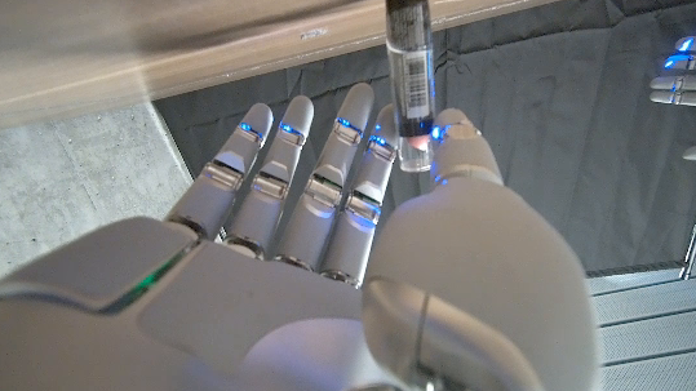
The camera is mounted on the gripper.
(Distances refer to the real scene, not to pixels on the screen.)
Checking: how far is the spot at <138, 172> from the spot at <617, 41>? Reply in plain English.
Answer: Roughly 47.5 in.
the depth at the spot at <504, 155>? Reply in plain English.
Answer: Roughly 33.2 in.
Is it the spot at <617, 41> or the spot at <669, 170> that's closer to the camera? Reply in plain English.
Answer: The spot at <617, 41>, by the look of it.
How far do you reckon the spot at <331, 88> is from the spot at <577, 65>? Reply in plain English.
Answer: roughly 24.3 in
For this image, determine the depth of the spot at <577, 65>. Reply in plain English.
Answer: Looks like 28.4 in.
